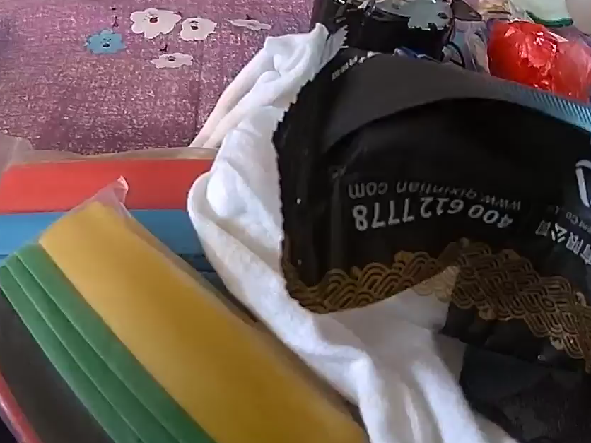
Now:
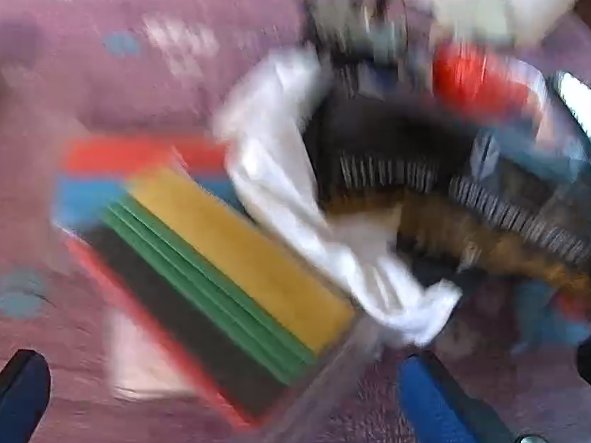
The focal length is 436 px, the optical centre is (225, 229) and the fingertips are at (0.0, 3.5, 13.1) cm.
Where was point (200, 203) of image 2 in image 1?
[134, 257]
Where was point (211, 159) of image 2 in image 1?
[178, 182]
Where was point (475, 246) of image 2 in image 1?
[568, 327]
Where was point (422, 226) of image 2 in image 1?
[488, 294]
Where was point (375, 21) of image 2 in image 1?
out of view
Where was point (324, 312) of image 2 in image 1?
out of view
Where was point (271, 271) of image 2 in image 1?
[233, 371]
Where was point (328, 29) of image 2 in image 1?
out of view
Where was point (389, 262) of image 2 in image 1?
[430, 373]
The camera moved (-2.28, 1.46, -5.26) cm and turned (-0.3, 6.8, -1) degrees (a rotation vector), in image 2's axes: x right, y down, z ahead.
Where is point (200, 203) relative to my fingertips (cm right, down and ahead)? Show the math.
Same point in image 1: (134, 257)
Lens distortion: small
With the camera's turn undone = (134, 257) rotated by (0.3, -6.8, 1) degrees = (78, 253)
Parallax in x = 78 - 200 = -122 px
Pixels from centre = 78 - 225 = -147 px
Depth = (focal length × move right - pixels from centre × move ahead) / parallax = (436 × (-2.28) - (-147) × (-5.26)) / (-122) = (-994.08 - 773.22) / (-122) = -1767.3 / (-122) = 14.5 cm
Right of the camera = (x - centre x) × depth / focal length = (200 - 225) × 14.5 / 436 = -0.8 cm
Down from the camera = (y - centre y) × depth / focal length = (203 - 229) × 14.5 / 436 = -0.9 cm
Offset = (right, down, depth) - fingertips = (-0.8, -0.9, 14.5) - (0.0, 3.5, 13.1) = (-0.8, -4.4, 1.4) cm
Between the fingers? no
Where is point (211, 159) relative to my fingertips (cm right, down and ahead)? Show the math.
Same point in image 1: (178, 182)
Lens distortion: small
With the camera's turn undone = (178, 182) rotated by (0.3, -6.8, 1) degrees = (126, 177)
Parallax in x = 126 - 211 = -85 px
Pixels from centre = 126 - 225 = -99 px
Depth = (focal length × move right - pixels from centre × move ahead) / parallax = (436 × (-2.28) - (-99) × (-5.26)) / (-85) = (-994.08 - 520.74) / (-85) = -1514.82 / (-85) = 17.8 cm
Right of the camera = (x - centre x) × depth / focal length = (211 - 225) × 17.8 / 436 = -0.6 cm
Down from the camera = (y - centre y) × depth / focal length = (159 - 229) × 17.8 / 436 = -2.9 cm
Offset = (right, down, depth) - fingertips = (-0.6, -2.9, 17.8) - (0.0, 3.5, 13.1) = (-0.6, -6.4, 4.7) cm
Between the fingers? no
